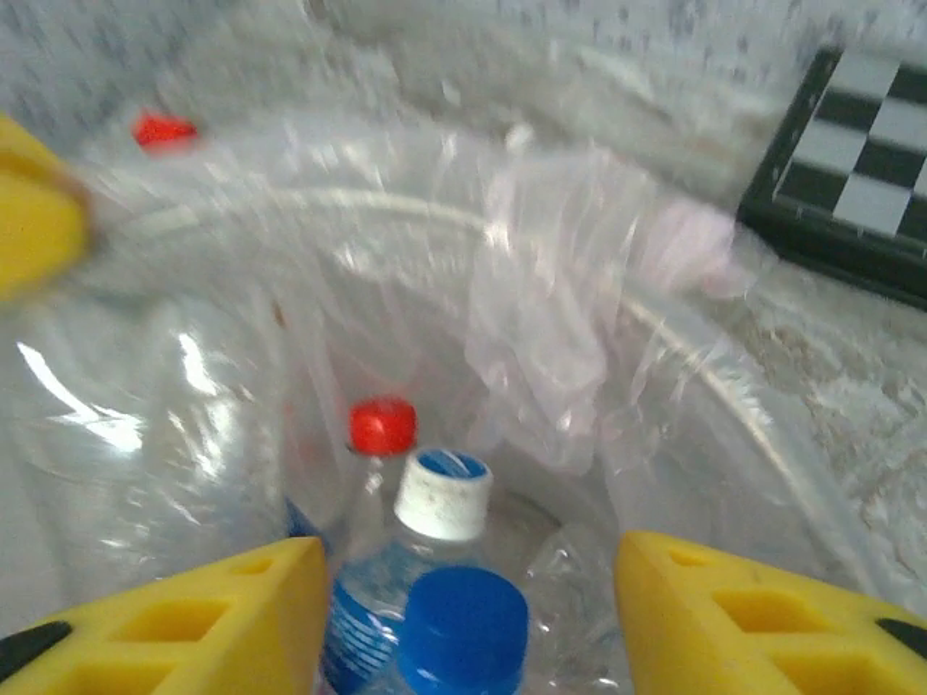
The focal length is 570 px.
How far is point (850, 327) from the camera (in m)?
0.40
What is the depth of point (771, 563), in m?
0.10
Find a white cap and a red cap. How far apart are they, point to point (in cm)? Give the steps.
White cap: pixel (442, 503), depth ≈ 18.5 cm
Red cap: pixel (155, 131), depth ≈ 55.6 cm
Gap in the image plane ≈ 40.1 cm
Depth gap = 55.6 - 18.5 = 37.1 cm
Distance = √(gap in the image plane² + depth gap²) = √(40.1² + 37.1²) = 54.6 cm
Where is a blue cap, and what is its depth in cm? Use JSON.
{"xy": [465, 626], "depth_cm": 12.2}
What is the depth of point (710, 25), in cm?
50.4
